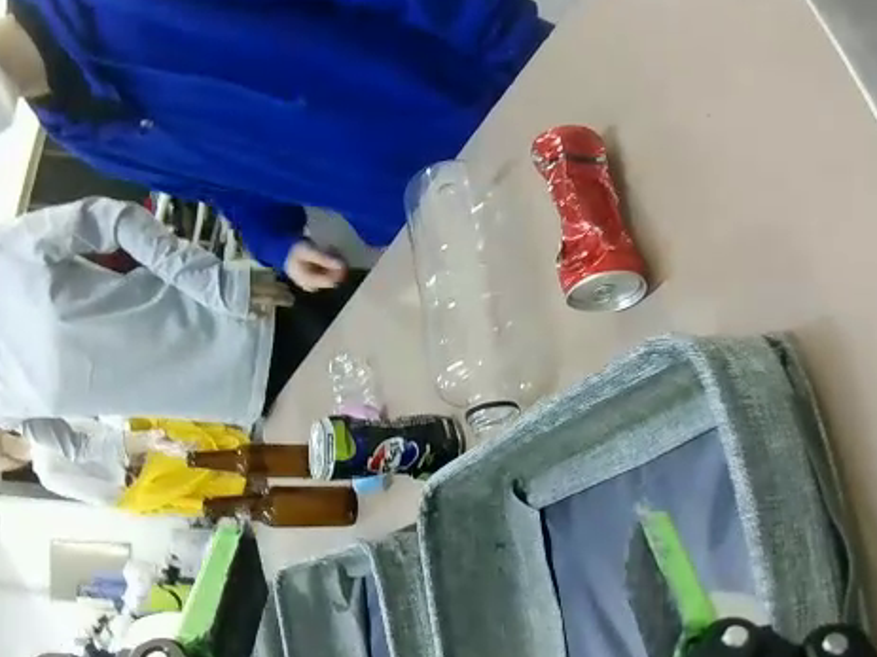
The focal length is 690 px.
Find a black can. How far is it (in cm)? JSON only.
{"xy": [351, 447], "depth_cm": 57.5}
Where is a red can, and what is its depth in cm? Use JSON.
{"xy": [603, 271], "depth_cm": 39.4}
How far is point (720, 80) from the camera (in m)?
0.367
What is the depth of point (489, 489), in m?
0.507
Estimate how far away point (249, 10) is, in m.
0.628
